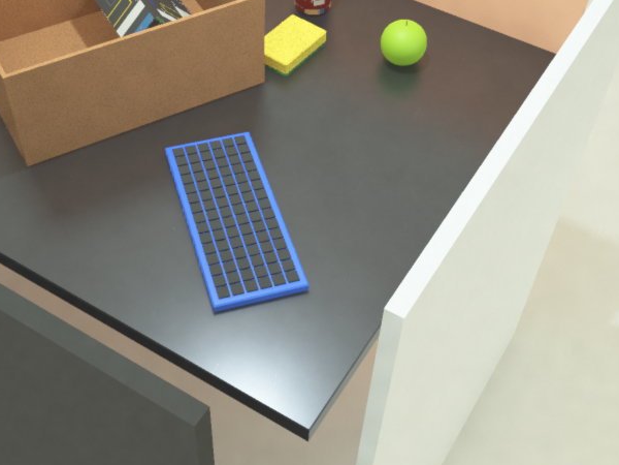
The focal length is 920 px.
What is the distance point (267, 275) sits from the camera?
1.219 metres

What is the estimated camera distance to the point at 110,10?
1388mm

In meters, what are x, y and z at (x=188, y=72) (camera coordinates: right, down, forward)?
(-0.184, -0.242, 1.385)

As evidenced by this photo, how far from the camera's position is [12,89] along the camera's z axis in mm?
1237

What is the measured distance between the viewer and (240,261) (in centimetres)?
122.9

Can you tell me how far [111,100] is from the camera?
1344 millimetres

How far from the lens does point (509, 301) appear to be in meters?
1.667

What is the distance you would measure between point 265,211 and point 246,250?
0.240 ft

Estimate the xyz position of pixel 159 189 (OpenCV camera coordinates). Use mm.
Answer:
(-219, -62, 1329)

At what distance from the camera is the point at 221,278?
3.971 feet

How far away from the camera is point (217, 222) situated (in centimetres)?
127.1

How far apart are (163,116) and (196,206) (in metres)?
0.207
